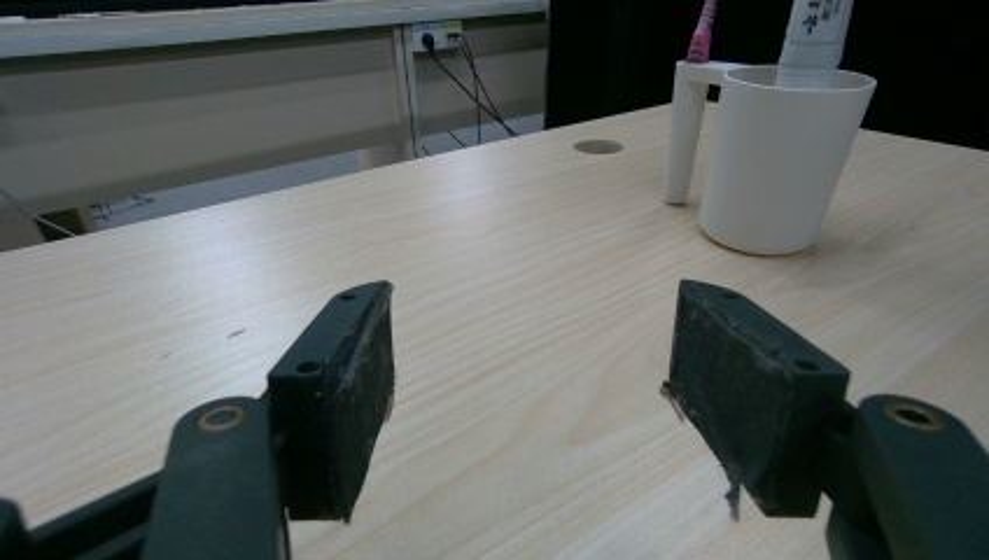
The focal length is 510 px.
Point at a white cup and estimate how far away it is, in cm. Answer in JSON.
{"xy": [787, 129], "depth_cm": 26.1}
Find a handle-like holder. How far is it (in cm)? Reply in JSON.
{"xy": [698, 75], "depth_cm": 31.6}
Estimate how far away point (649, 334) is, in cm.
24.3
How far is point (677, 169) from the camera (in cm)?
35.6
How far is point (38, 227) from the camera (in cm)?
129.3
